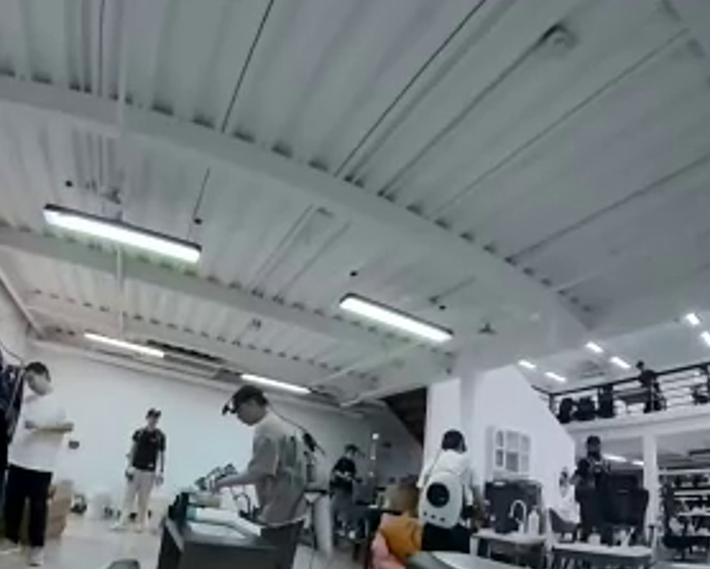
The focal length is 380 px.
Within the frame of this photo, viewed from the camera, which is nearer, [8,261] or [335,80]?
[335,80]

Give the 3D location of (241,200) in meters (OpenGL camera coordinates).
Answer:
(-0.779, 0.615, -2.671)

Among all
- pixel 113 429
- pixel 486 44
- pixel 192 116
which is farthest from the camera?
pixel 113 429

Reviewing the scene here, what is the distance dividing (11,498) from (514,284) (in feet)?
14.712

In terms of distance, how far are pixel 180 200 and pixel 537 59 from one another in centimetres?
231.1

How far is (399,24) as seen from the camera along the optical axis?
1.606 m

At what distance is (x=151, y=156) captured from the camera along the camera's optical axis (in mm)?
2261

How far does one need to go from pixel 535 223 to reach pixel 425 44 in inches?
57.28

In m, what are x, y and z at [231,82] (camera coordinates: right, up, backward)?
(-0.579, 1.046, -1.851)

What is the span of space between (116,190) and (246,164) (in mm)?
804

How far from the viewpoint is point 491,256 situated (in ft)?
9.771

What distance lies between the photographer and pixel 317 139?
85.96 inches

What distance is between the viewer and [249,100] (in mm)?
1951

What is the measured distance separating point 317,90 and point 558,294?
2637mm

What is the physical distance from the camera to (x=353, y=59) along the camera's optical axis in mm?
1766

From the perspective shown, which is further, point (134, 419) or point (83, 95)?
point (134, 419)

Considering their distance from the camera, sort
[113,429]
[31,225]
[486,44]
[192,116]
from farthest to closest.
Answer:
[113,429], [31,225], [192,116], [486,44]

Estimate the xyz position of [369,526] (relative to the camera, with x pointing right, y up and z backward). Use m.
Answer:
(0.293, -3.112, -4.397)

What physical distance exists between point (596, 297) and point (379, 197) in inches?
89.16

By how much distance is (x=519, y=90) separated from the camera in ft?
5.984

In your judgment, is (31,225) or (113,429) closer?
(31,225)

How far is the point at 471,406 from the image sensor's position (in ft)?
14.236

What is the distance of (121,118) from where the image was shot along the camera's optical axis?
1.786 meters
